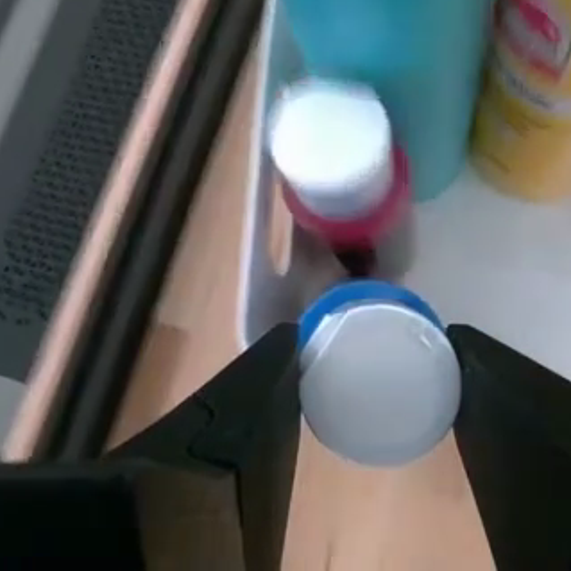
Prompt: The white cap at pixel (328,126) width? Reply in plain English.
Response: Probably around 23 millimeters.

